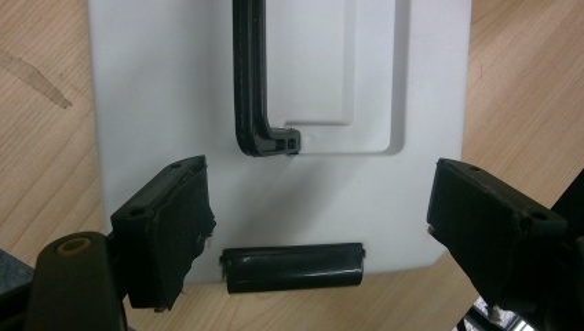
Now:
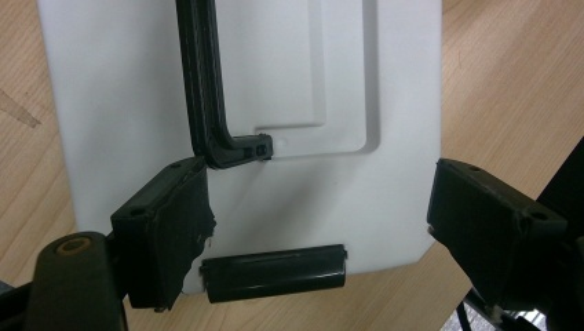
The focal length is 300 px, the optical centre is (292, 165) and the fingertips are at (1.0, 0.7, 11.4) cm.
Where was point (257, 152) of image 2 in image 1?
[288, 145]
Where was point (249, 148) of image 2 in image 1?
[283, 140]
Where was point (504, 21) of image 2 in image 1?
[525, 37]
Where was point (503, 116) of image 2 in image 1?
[519, 129]
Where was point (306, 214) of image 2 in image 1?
[328, 211]
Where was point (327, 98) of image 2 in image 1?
[355, 99]
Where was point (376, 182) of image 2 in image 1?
[398, 184]
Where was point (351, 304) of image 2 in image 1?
[362, 305]
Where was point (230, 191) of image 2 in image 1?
[258, 182]
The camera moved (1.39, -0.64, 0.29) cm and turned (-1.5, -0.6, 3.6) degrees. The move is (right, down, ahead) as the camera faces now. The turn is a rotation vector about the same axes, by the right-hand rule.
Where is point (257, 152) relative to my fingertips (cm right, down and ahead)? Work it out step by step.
In image 1: (288, 145)
Lens distortion: small
Without the rotation = (288, 145) rotated by (1.5, 0.6, -3.6) degrees = (290, 137)
Disparity in x = 290 − 257 = 33 px
Pixels from centre = 290 − 292 = -2 px
Depth = (focal length × move right − pixels from centre × move ahead) / disparity = (300 × 1.39 − (-2) × 0.29) / 33 = (417 − (-0.58)) / 33 = 417.58 / 33 = 12.7 cm
Right of the camera = (x − centre x) × depth / focal length = (257 − 292) × 12.7 / 300 = -1.5 cm
Down from the camera = (y − centre y) × depth / focal length = (152 − 165) × 12.7 / 300 = -0.6 cm
From the fingertips = (right, down, depth) − fingertips = (-1.5, -0.6, 12.7) − (1.0, 0.7, 11.4) = (-2.5, -1.3, 1.3) cm
Between the fingers? no
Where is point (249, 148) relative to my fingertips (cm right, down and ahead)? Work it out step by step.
In image 1: (283, 140)
Lens distortion: small
Without the rotation = (283, 140) rotated by (1.5, 0.6, -3.6) degrees = (284, 133)
Disparity in x = 284 − 249 = 35 px
Pixels from centre = 284 − 292 = -8 px
Depth = (focal length × move right − pixels from centre × move ahead) / disparity = (300 × 1.39 − (-8) × 0.29) / 35 = (417 − (-2.32)) / 35 = 419.32 / 35 = 12.0 cm
Right of the camera = (x − centre x) × depth / focal length = (249 − 292) × 12.0 / 300 = -1.7 cm
Down from the camera = (y − centre y) × depth / focal length = (148 − 165) × 12.0 / 300 = -0.7 cm
From the fingertips = (right, down, depth) − fingertips = (-1.7, -0.7, 12.0) − (1.0, 0.7, 11.4) = (-2.7, -1.4, 0.6) cm
Between the fingers? maybe
